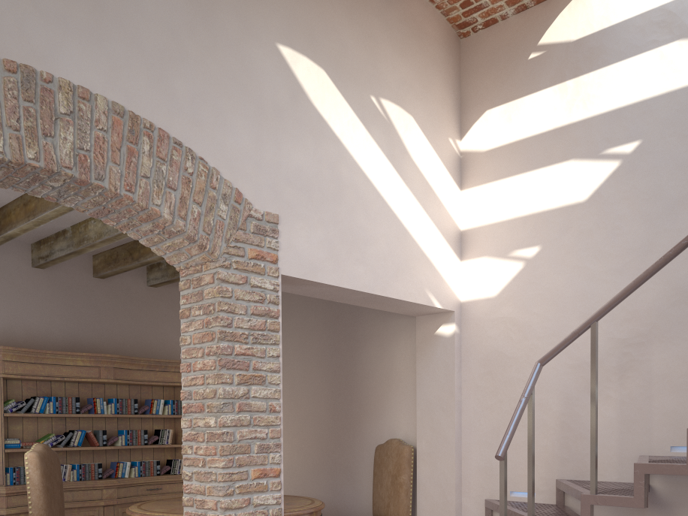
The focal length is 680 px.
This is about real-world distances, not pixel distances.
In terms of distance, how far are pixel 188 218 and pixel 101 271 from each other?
292 centimetres

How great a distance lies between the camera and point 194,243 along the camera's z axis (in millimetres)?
3810

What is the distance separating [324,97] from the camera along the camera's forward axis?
15.4 ft

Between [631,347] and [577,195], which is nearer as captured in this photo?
[631,347]

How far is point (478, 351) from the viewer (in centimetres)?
530

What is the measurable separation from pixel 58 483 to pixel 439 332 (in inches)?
121

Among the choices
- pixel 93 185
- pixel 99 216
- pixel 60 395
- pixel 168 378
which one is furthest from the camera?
pixel 168 378

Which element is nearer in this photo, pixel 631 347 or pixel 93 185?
pixel 93 185

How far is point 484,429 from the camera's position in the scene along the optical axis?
5.12 metres

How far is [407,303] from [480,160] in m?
1.32

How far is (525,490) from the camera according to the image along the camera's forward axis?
4765 millimetres

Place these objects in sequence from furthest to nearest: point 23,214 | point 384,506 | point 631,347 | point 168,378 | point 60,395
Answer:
point 168,378 > point 60,395 > point 384,506 > point 23,214 > point 631,347

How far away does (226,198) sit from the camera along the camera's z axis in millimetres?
3961

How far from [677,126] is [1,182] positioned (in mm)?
3907

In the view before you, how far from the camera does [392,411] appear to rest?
19.0 ft

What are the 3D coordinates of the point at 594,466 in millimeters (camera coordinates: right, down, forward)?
(1384, 1110, 3565)

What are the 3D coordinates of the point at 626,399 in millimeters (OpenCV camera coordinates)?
(1884, 913, 4416)

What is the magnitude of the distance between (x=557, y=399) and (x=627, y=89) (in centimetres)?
209

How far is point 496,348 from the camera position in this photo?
5187 mm

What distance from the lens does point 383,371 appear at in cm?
593

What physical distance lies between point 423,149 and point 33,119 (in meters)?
2.89

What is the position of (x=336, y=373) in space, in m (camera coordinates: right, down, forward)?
(-0.07, 1.05, 6.32)

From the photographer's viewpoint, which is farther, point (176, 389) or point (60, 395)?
point (176, 389)
